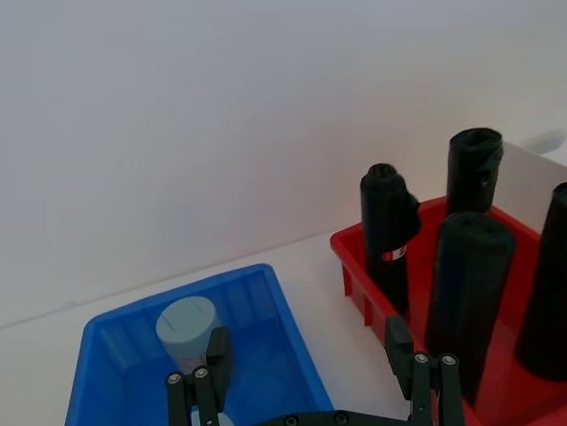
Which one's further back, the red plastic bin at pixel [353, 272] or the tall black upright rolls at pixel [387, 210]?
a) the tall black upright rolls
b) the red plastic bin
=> b) the red plastic bin
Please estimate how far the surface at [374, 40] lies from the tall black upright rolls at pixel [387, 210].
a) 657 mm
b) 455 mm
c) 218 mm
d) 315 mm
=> c) 218 mm
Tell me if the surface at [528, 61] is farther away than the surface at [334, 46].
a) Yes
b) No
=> a) Yes
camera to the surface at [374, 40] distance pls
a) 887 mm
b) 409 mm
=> b) 409 mm
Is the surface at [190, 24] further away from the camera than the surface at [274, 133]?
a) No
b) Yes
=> a) No
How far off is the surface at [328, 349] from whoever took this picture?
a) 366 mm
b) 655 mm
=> a) 366 mm
